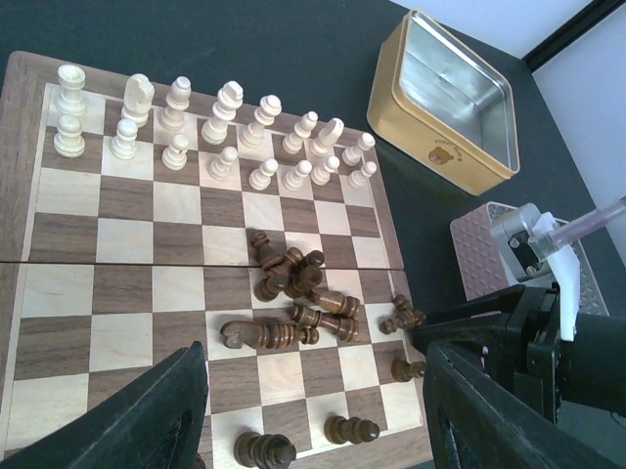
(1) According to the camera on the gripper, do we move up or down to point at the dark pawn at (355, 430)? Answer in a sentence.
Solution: To line up on the dark pawn at (355, 430), the camera view shows the gripper should go down.
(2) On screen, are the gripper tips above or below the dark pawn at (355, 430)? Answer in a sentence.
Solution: The gripper tips appear above the dark pawn at (355, 430) in the picture.
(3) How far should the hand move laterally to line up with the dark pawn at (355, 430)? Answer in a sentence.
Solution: The horizontal offset in the image from the tool tip to the dark pawn at (355, 430) is 2.2 cm right.
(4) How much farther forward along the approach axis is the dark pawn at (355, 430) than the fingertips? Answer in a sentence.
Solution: In the pointing direction, the distance still to close between the jaws and the dark pawn at (355, 430) is 8.0 cm.
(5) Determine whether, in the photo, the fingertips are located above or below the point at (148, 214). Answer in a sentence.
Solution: In the photo, the fingertips are below the point at (148, 214).
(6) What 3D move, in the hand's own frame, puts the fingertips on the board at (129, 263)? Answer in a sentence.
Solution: The gripper should go 11.1 cm left, 3.9 cm down and 12.2 cm forward.
